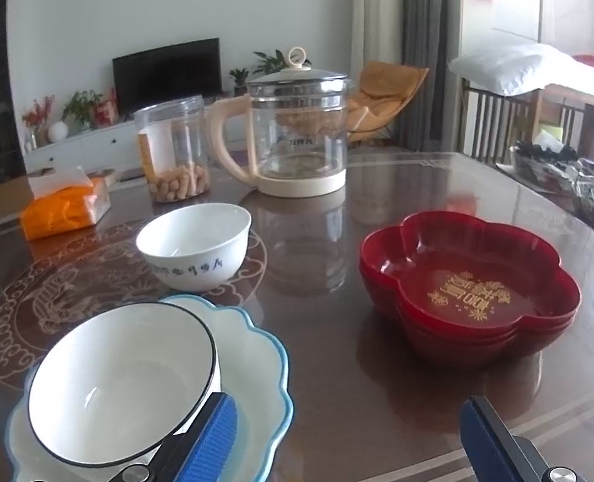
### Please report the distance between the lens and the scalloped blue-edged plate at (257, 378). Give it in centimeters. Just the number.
20.7

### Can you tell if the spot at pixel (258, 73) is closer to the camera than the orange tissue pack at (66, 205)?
No.

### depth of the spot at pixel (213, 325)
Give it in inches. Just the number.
9.4

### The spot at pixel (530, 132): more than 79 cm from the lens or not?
Yes.

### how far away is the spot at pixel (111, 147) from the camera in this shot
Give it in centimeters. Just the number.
265.7

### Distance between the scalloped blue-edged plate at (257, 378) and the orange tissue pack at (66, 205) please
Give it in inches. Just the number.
19.4

